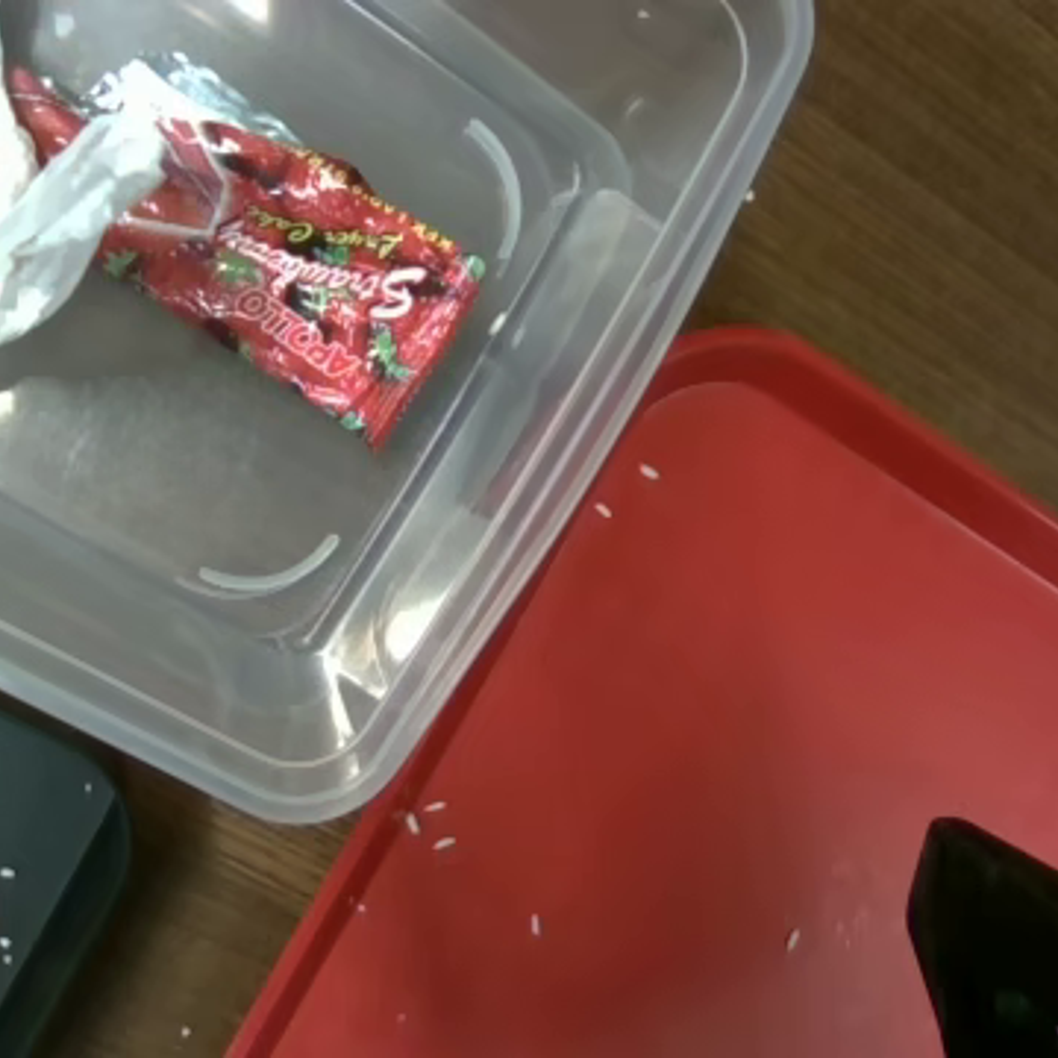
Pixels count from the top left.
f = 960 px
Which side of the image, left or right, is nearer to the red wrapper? Left.
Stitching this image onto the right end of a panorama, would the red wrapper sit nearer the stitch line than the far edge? Yes.
